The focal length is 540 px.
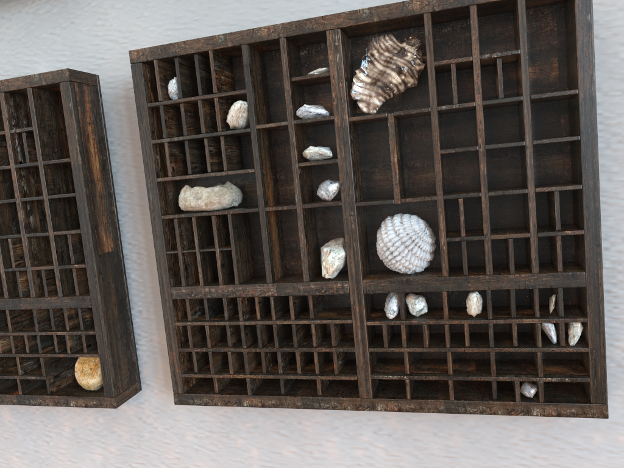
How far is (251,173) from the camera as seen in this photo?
2.09ft

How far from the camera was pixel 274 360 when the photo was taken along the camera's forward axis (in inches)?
25.1

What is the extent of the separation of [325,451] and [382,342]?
0.18 meters

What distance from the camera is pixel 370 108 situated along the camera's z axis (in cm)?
54

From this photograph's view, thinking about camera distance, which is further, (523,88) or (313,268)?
(313,268)

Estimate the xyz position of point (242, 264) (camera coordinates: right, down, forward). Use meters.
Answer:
(-0.08, 0.04, 0.61)

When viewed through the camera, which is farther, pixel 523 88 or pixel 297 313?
pixel 297 313

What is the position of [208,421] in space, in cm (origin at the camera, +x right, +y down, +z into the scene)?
(-13, 25, 70)

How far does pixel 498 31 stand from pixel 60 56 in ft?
1.81

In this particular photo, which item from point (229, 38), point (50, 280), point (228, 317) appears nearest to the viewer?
point (229, 38)

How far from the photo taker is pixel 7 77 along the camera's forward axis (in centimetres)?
74

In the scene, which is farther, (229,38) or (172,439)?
(172,439)

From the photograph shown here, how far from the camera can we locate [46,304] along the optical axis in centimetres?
68

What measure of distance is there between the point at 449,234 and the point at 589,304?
14 centimetres

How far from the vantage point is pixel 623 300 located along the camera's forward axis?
556 mm

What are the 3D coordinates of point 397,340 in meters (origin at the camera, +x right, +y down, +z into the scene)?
(0.09, 0.12, 0.59)

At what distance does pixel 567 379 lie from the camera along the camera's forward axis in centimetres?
52

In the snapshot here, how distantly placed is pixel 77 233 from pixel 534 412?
0.54 meters

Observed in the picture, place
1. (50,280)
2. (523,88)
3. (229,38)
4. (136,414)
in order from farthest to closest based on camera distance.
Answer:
(136,414) > (50,280) > (229,38) > (523,88)

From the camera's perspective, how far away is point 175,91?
0.60 meters

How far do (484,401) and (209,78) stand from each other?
0.45 m

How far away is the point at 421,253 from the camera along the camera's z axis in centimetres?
54

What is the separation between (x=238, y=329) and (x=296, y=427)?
145 millimetres
